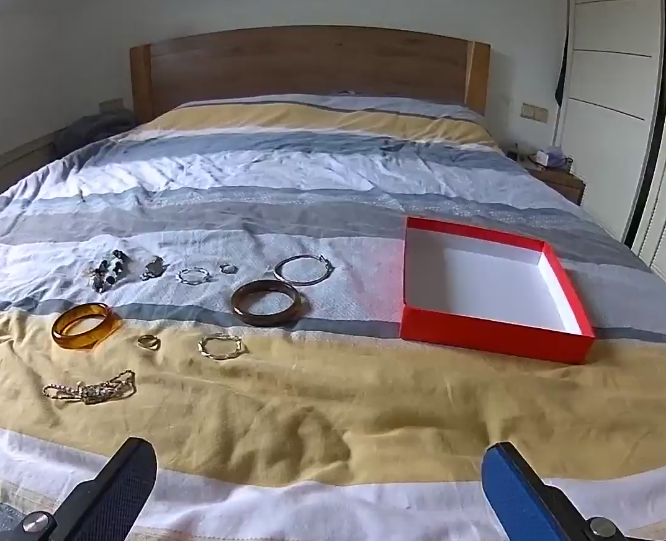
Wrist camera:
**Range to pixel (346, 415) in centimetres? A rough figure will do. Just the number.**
28

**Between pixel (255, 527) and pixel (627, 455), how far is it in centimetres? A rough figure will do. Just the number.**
30

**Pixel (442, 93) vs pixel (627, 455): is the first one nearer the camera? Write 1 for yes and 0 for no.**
0

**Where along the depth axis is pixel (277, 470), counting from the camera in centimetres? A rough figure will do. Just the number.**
24

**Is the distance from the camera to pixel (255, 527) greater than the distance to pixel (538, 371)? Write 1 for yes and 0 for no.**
0

